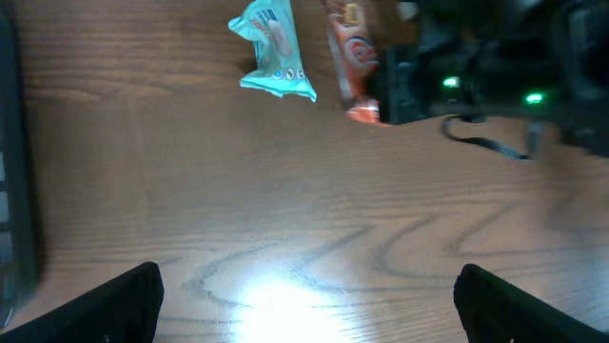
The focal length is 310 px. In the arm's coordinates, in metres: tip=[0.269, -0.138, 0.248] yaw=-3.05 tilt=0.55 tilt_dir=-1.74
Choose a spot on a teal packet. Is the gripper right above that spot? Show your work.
Teal packet: at (265, 27)
Going straight down, the gripper lands at: (270, 218)
Error right in the picture ≈ -0.010 m
Error up in the picture ≈ 0.199 m
Picture right, in the arm's axes = (cos(yaw), sin(yaw)) = (cos(-3.05), sin(-3.05)) = (-0.996, -0.091)
Picture up, in the arm's axes = (-sin(yaw), cos(yaw)) = (0.091, -0.996)
Move = error right × picture right + error up × picture up = -0.010 × (-0.996, -0.091) + 0.199 × (0.091, -0.996) = (0.028, -0.197) m
Goal = tip + move = (0.269, -0.138) + (0.028, -0.197) = (0.297, -0.335) m
Length of the move = √(0.028² + (-0.197)²) = 0.199 m
Lined up (within 0.02 m)? 0.199 ≥ 0.02, so no
